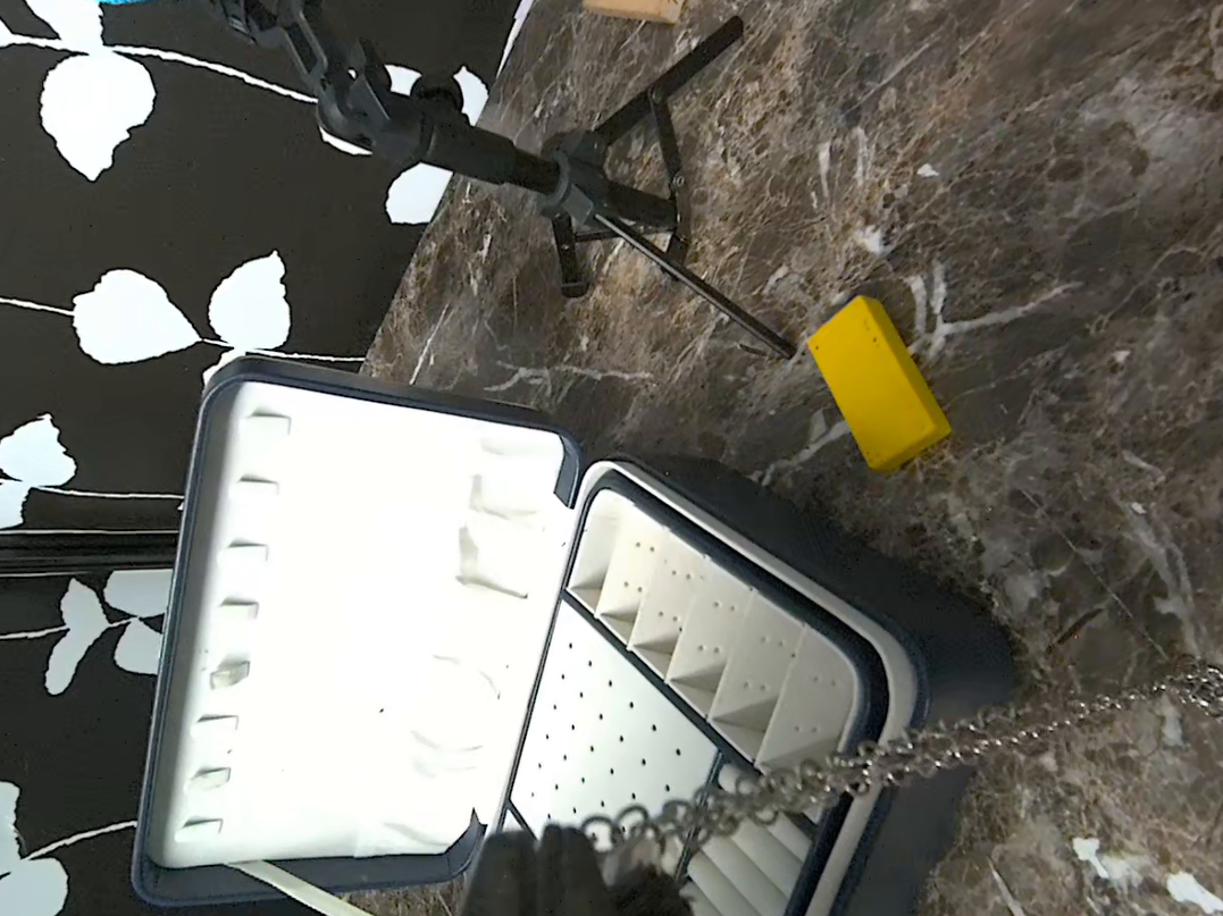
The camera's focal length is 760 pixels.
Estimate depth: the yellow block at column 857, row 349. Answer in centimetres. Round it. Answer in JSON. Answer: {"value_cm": 30}
